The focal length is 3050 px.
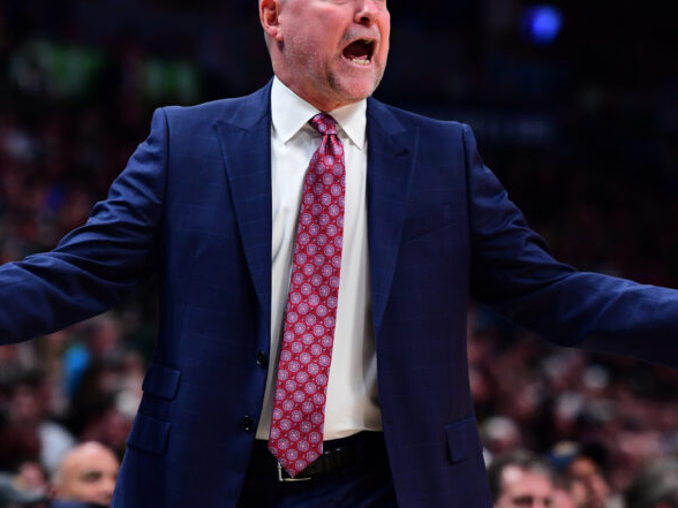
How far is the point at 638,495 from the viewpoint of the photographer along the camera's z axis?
11.2m

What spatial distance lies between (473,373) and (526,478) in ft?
43.2

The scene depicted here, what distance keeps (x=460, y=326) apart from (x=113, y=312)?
17825 mm

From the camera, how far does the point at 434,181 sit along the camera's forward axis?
569cm

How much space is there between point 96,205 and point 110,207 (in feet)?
0.55

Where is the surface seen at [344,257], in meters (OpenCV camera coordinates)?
(0.01, 0.01, 5.52)

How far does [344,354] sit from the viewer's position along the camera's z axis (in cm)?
544

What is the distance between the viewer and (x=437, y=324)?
5.51 m

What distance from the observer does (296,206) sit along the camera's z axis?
556 centimetres

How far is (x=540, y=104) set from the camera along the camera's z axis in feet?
113

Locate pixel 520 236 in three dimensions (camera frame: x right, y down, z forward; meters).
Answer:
(0.35, -0.03, 5.79)

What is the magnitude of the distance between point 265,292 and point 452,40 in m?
31.6

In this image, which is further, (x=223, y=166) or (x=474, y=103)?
(x=474, y=103)

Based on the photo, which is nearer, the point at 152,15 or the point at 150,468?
the point at 150,468

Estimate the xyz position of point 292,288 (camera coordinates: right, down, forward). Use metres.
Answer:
(-0.08, 0.06, 5.37)

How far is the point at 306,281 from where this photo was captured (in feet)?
17.7

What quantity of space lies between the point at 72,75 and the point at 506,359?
5.78 meters

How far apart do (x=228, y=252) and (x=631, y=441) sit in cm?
1538

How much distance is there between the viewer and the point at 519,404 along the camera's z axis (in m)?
22.5

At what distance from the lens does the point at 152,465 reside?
5353mm

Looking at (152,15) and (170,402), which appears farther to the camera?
(152,15)
